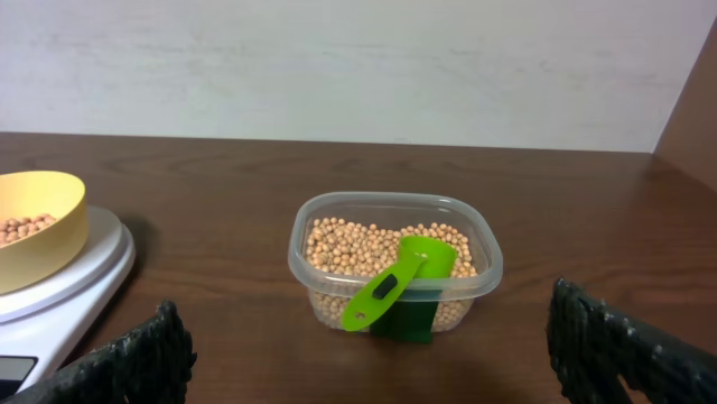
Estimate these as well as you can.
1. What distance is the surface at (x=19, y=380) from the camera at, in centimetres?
22.8
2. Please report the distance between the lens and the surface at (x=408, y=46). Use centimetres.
53.7
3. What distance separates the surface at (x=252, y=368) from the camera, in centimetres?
26.4
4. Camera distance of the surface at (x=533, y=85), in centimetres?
57.0
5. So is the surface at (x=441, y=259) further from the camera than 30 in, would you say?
No
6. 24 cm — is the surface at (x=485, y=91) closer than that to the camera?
No
